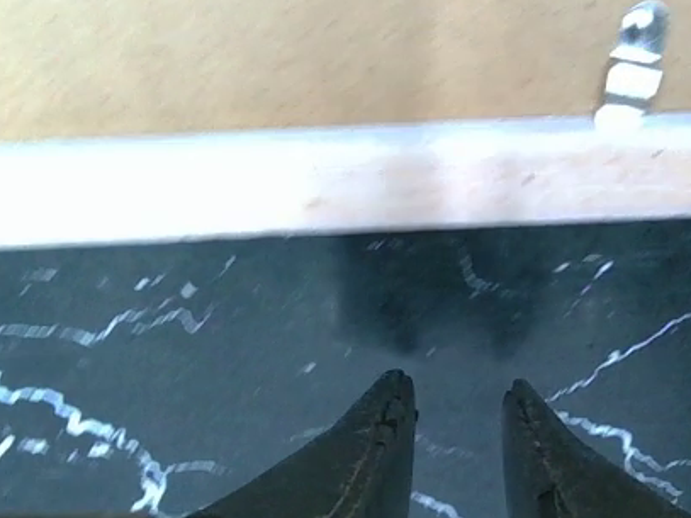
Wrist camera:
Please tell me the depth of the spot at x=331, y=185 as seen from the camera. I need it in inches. 5.0
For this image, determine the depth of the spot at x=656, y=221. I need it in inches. 5.4
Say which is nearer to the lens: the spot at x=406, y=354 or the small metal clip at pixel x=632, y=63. small metal clip at pixel x=632, y=63
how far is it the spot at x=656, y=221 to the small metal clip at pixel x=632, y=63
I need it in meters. 0.035
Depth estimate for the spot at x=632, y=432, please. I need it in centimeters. 15.8
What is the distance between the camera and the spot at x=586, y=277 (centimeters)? 14.4
